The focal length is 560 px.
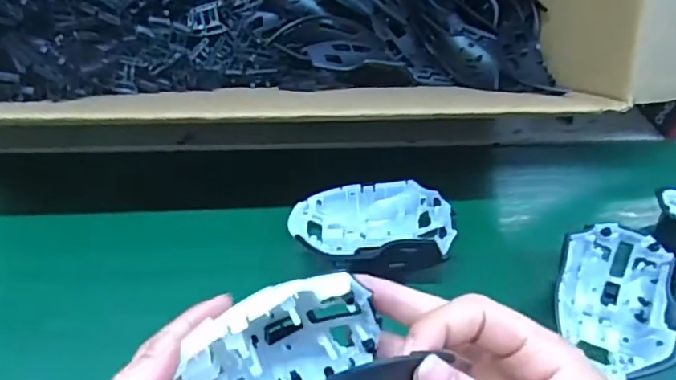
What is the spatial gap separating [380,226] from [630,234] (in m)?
0.178

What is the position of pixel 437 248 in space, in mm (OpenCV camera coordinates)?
(67, 40, 385)

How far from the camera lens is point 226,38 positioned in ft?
1.536

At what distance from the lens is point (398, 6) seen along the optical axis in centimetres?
49.0

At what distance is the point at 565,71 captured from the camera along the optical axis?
1.466 ft

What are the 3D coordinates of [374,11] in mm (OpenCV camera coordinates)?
(31, -155, 488)

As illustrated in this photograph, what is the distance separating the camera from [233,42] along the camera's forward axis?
0.472 meters

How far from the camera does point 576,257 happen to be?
16.51 inches

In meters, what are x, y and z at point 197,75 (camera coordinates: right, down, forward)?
(-0.112, -0.091, 0.437)

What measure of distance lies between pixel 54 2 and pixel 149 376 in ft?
0.968

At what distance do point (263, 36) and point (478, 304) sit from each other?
0.339 meters

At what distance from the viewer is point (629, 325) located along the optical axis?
1.313 feet

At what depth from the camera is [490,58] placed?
18.37 inches

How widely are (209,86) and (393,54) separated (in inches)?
6.53

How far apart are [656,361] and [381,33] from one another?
0.318 meters

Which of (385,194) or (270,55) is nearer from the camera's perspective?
(385,194)

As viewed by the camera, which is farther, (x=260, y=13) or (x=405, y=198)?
(x=260, y=13)

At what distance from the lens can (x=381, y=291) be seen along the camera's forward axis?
0.273 metres

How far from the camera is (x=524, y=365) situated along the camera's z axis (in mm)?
238

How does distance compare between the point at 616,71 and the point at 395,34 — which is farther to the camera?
the point at 395,34

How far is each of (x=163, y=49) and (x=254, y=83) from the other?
0.080m
